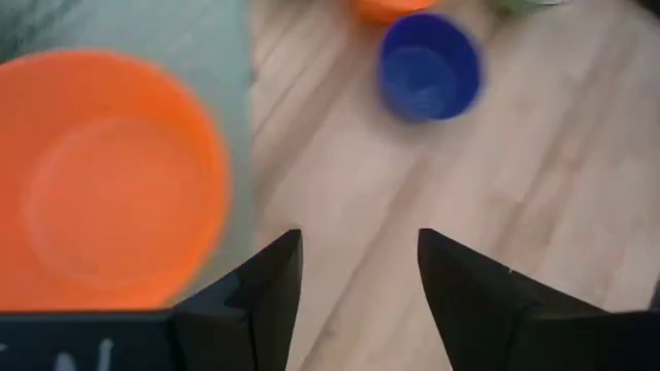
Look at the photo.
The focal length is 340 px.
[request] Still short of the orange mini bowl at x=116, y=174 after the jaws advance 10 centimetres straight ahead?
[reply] No.
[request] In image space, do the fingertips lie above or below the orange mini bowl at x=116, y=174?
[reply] Below.
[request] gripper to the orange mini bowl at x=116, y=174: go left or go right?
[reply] Left.
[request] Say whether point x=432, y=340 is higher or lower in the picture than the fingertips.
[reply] Lower.
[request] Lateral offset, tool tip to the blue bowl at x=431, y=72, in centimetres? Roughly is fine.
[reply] Right: 10 centimetres.
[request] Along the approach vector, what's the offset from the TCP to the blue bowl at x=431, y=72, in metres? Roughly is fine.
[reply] 0.31 metres.
